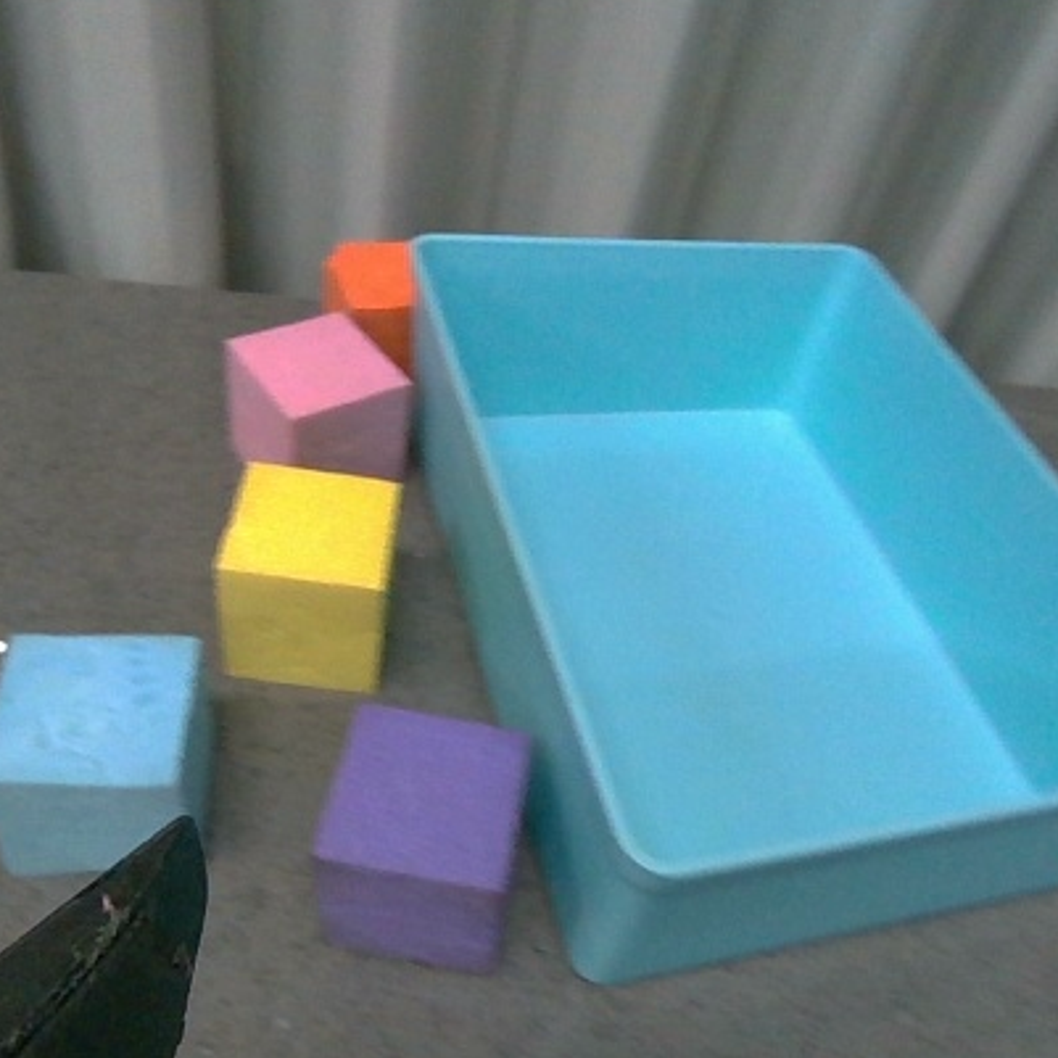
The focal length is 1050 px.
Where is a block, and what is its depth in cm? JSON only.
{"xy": [415, 842], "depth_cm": 30.9}
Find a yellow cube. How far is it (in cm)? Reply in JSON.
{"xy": [304, 558], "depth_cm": 37.2}
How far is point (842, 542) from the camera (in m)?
0.532
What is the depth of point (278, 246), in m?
0.636
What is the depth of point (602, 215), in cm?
61.0
